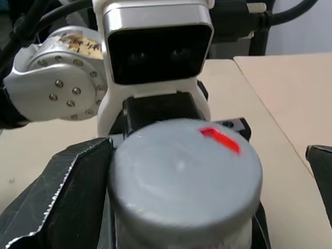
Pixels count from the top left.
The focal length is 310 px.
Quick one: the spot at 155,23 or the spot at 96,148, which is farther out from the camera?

The spot at 155,23 sits farther back.

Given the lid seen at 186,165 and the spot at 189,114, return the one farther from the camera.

The spot at 189,114, I'd say.

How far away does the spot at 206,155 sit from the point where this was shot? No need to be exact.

Close to 9 centimeters.

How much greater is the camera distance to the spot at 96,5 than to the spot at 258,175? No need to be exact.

Approximately 3 centimeters.

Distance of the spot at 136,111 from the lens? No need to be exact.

Approximately 14 centimeters.

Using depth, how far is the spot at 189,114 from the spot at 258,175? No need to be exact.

I'd say 6 centimeters.

